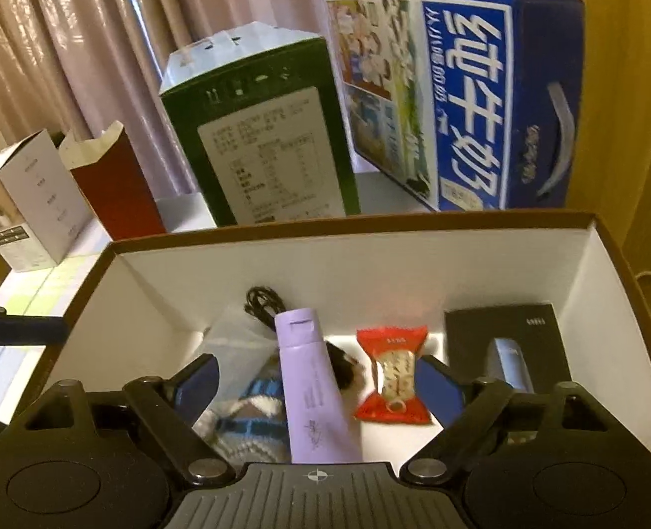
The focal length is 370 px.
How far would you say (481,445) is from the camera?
0.065 m

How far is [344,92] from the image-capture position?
43.7cm

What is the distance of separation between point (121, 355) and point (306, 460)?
0.164 metres

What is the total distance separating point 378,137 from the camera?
418mm

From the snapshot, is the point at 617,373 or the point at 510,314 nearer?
the point at 617,373

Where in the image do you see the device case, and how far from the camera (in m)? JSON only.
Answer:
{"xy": [508, 350], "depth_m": 0.207}

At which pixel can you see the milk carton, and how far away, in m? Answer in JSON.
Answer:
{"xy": [463, 95], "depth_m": 0.247}

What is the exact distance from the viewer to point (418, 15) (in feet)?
0.786

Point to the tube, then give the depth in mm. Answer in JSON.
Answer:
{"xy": [313, 390], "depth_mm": 222}

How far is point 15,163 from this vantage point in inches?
15.00

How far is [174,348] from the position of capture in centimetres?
31.6

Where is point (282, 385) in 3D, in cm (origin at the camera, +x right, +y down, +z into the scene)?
(-3.0, 8.3, 24.7)

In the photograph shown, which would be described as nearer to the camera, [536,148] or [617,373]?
[617,373]

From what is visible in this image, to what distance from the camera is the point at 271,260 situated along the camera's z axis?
0.795 feet

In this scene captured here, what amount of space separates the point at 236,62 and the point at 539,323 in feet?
0.882

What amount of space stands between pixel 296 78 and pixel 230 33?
8.81 inches

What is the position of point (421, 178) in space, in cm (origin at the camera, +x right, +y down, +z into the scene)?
(9.8, -8.8, 36.8)

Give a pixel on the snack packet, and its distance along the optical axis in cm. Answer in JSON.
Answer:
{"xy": [393, 375], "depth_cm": 23.5}

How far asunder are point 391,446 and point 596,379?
0.139m

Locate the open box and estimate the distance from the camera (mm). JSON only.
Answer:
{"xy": [618, 255], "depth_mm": 155}

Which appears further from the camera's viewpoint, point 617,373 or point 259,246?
point 259,246

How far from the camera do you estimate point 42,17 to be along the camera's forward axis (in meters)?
0.886
